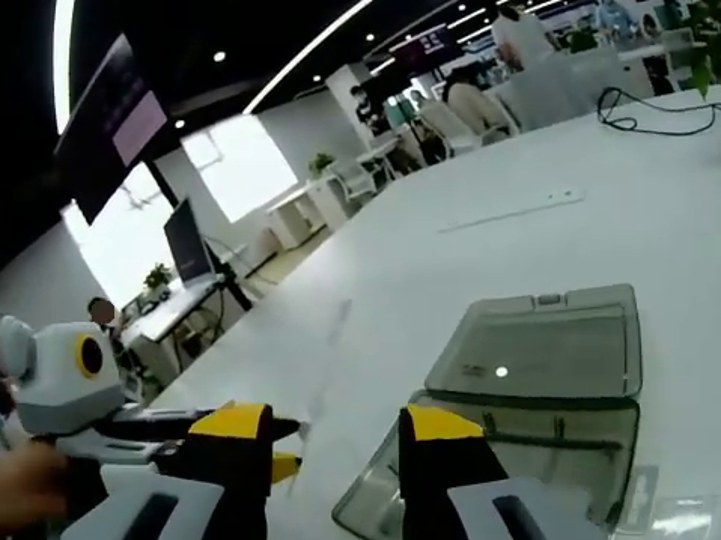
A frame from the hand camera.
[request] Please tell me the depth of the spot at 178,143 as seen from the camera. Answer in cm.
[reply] 448.0 centimeters
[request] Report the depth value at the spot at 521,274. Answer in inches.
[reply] 13.8 inches
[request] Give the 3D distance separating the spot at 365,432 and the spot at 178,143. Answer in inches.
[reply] 224.8 inches
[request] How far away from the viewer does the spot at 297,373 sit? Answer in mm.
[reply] 424 millimeters
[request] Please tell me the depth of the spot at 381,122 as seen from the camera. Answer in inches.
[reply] 163.8 inches
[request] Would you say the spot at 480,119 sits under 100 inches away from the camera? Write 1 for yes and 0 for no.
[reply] 1
